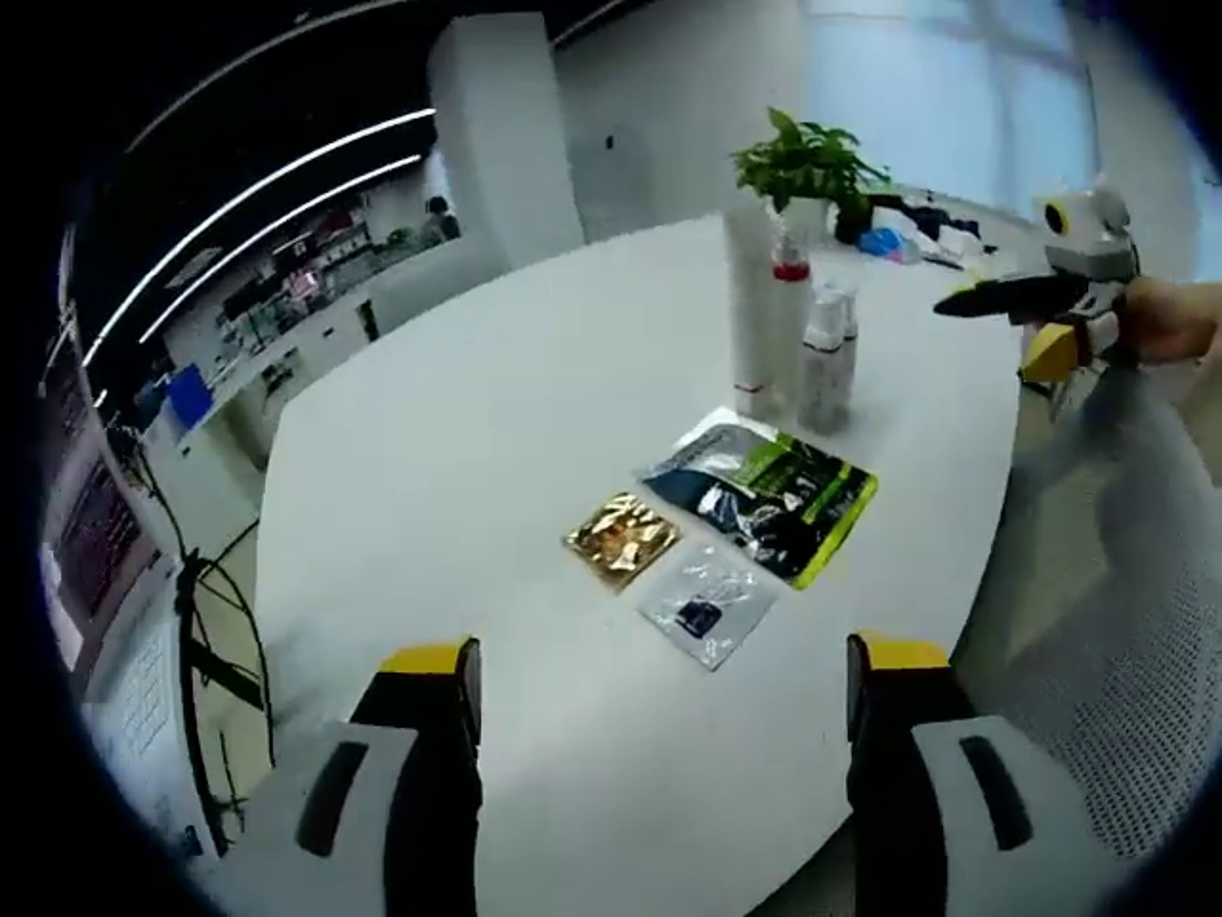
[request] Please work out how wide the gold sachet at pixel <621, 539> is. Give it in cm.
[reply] 6.0 centimetres.
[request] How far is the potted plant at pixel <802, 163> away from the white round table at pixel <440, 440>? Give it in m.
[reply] 1.011 metres.
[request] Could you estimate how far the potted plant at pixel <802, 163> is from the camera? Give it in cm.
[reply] 74.0 centimetres.
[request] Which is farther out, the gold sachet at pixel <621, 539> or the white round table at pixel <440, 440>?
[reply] The white round table.
